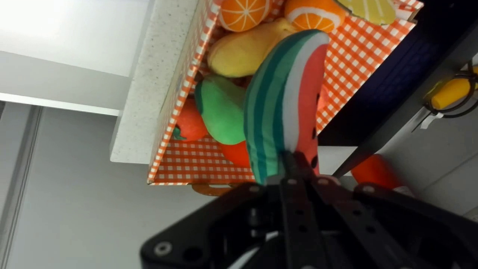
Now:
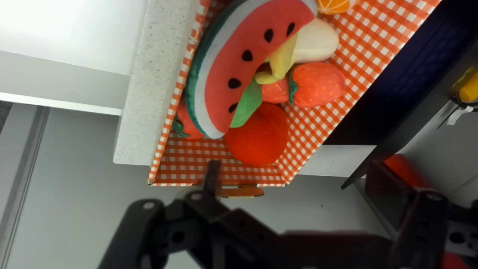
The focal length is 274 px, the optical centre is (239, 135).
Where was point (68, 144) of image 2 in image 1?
[63, 141]
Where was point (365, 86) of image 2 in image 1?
[345, 98]
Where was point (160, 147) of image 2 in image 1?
[161, 151]
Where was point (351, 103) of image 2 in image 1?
[333, 113]
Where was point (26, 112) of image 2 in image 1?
[20, 109]
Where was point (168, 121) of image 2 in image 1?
[169, 129]
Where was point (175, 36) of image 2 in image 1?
[174, 47]
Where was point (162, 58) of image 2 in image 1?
[161, 67]
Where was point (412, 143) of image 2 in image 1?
[389, 144]
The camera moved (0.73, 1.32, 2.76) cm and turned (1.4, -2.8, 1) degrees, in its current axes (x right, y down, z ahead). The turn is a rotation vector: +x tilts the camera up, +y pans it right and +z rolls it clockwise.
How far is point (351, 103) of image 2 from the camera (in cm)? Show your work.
In image 1: (333, 113)
Lens distortion: small
Without the rotation = (333, 113) rotated by (-1.4, 2.8, -1) degrees = (348, 118)
Parallax in y = 118 − 103 = 15 px
Pixels from centre = 118 − 135 = -17 px
Depth = (focal length × move down − pixels from centre × move ahead) / parallax = (274 × 1.32 − (-17) × 2.76) / 15 = (361.68 − (-46.92)) / 15 = 408.6 / 15 = 27.2 cm
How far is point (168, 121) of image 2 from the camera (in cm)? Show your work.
In image 1: (169, 129)
Lens distortion: small
Without the rotation = (169, 129) rotated by (-1.4, 2.8, -1) degrees = (183, 137)
Parallax in y = 137 − 121 = 16 px
Pixels from centre = 137 − 135 = 2 px
Depth = (focal length × move down − pixels from centre × move ahead) / parallax = (274 × 1.32 − 2 × 2.76) / 16 = (361.68 − 5.52) / 16 = 356.16 / 16 = 22.3 cm
